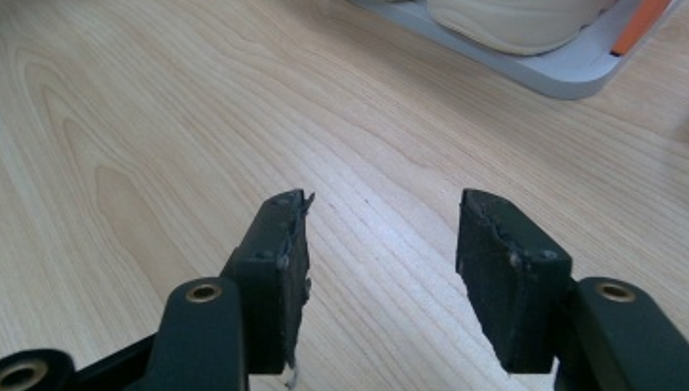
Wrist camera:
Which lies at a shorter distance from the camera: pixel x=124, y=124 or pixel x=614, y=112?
pixel x=614, y=112
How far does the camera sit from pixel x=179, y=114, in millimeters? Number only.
263
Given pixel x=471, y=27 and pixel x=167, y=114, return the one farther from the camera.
pixel x=167, y=114
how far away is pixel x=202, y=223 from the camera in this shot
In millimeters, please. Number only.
217
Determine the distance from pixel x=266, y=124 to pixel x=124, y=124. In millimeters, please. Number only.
99
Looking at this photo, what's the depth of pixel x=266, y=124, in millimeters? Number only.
245
